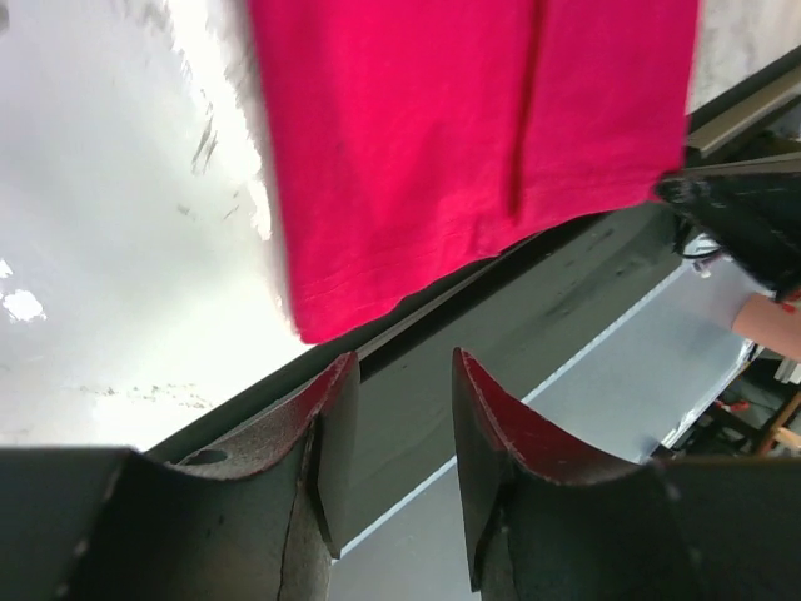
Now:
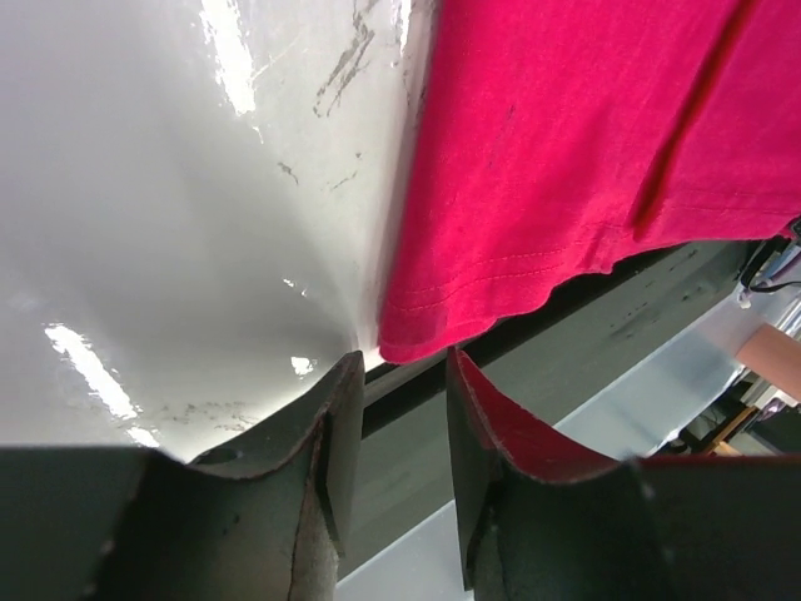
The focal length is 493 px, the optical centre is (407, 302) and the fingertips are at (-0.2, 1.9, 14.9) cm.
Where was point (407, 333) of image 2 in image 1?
[311, 318]
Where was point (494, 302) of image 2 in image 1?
[383, 288]
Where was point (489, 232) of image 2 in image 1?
[360, 234]
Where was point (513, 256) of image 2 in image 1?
[387, 250]
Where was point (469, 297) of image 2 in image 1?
[360, 286]
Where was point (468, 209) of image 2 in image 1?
[330, 220]
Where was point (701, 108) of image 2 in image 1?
[532, 113]
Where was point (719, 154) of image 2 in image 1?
[566, 146]
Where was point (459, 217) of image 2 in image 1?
[323, 227]
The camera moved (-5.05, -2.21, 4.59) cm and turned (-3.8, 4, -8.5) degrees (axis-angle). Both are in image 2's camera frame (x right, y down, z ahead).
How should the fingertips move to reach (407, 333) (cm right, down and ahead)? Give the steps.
In image 1: (311, 318)
Lens distortion: small
Without the rotation = (311, 318) rotated by (3.8, -4, 8.5) degrees = (276, 268)
Parallax in x = 276 − 407 = -131 px
Pixels from centre = 276 − 407 = -131 px
Depth = (focal length × move right − pixels from centre × move ahead) ÷ parallax = (493 × (-5.05) − (-131) × 4.59) ÷ (-131) = (-2489.65 − (-601.29)) ÷ (-131) = -1888.36 ÷ (-131) = 14.4 cm
Right of the camera = (x − centre x) × depth ÷ focal length = (407 − 407) × 14.4 ÷ 493 = 0.0 cm
Down from the camera = (y − centre y) × depth ÷ focal length = (333 − 302) × 14.4 ÷ 493 = 0.9 cm
Offset = (right, down, depth) − fingertips = (0.0, 0.9, 14.4) − (-0.2, 1.9, 14.9) = (0.2, -1.0, -0.5) cm
Between the fingers? maybe
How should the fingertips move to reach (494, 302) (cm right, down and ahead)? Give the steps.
In image 1: (383, 288)
Lens distortion: small
Without the rotation = (383, 288) rotated by (3.8, -4, 8.5) degrees = (353, 249)
Parallax in x = 353 − 494 = -141 px
Pixels from centre = 353 − 407 = -54 px
Depth = (focal length × move right − pixels from centre × move ahead) ÷ parallax = (493 × (-5.05) − (-54) × 4.59) ÷ (-141) = (-2489.65 − (-247.86)) ÷ (-141) = -2241.79 ÷ (-141) = 15.9 cm
Right of the camera = (x − centre x) × depth ÷ focal length = (494 − 407) × 15.9 ÷ 493 = 2.8 cm
Down from the camera = (y − centre y) × depth ÷ focal length = (302 − 302) × 15.9 ÷ 493 = 0.0 cm
Offset = (right, down, depth) − fingertips = (2.8, 0.0, 15.9) − (-0.2, 1.9, 14.9) = (3.0, -1.9, 1.0) cm
Between the fingers? no
